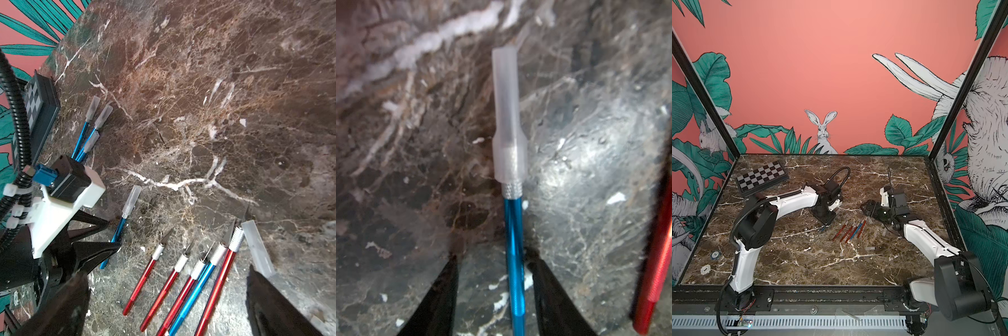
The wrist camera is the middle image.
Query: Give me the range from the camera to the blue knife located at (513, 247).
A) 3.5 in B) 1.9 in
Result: A
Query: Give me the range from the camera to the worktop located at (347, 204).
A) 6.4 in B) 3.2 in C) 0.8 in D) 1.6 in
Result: B
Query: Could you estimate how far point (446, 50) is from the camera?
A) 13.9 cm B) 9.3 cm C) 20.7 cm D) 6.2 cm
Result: D
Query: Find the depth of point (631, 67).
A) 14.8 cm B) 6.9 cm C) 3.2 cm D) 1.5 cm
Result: B
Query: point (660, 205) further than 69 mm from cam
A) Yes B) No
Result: A
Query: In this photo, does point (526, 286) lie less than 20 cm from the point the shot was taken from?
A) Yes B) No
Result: A
